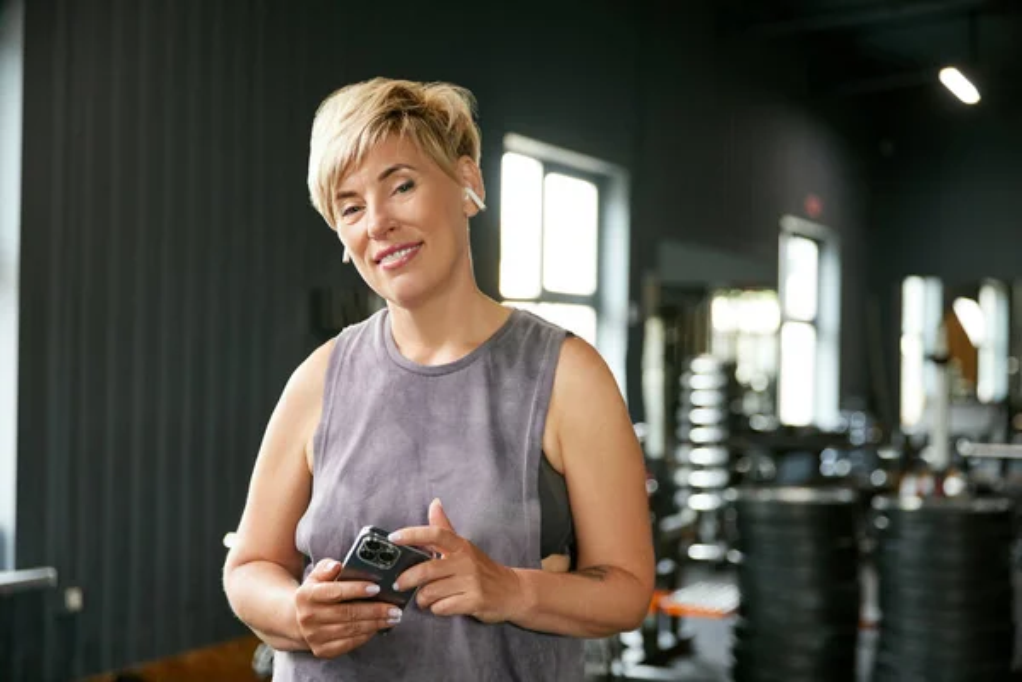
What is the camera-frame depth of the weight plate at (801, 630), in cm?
368.4
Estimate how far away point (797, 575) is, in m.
3.69
